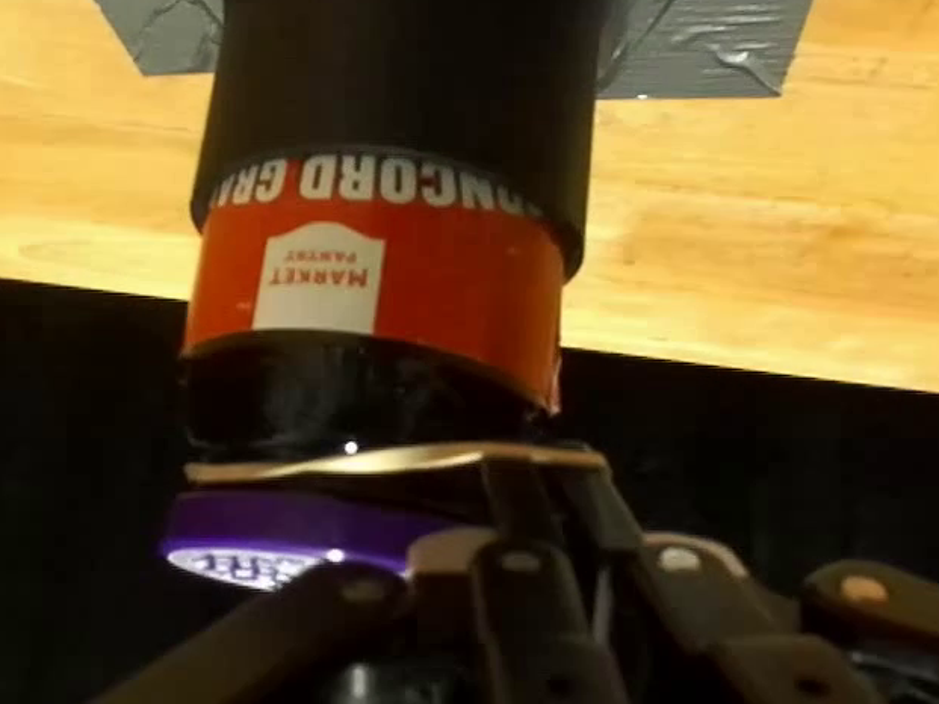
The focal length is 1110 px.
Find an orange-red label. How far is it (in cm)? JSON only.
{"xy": [375, 245], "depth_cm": 18.5}
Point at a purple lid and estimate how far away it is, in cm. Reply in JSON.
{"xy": [248, 537], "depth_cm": 17.9}
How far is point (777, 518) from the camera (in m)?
0.707
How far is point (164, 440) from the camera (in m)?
0.729
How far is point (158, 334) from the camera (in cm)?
74.8
